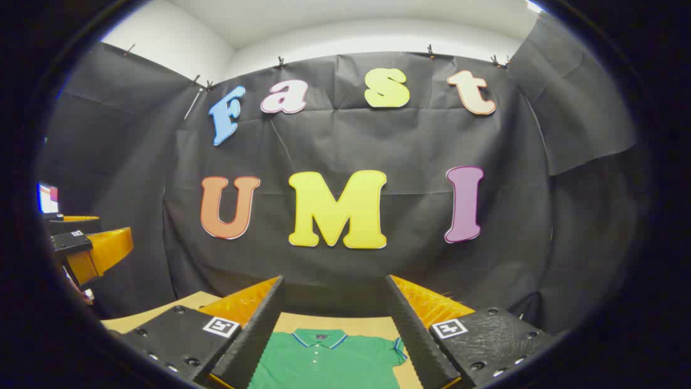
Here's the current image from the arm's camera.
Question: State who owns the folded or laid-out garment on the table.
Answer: Can't tell from the photo.

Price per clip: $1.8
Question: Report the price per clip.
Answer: The price per clip is $1.8.

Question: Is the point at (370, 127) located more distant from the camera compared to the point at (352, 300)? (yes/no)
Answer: yes

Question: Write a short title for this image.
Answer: Gripper Facing a Lettered Backdrop

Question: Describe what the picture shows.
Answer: A wide-angle view past two gripper jaws shows a green collared shirt on a wooden table, in front of a black cloth backdrop with colourful letters spelling "Fast UMI".

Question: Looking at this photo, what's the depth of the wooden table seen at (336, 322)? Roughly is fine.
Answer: 0.64 meters

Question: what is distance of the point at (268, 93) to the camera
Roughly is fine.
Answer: 0.93 meters

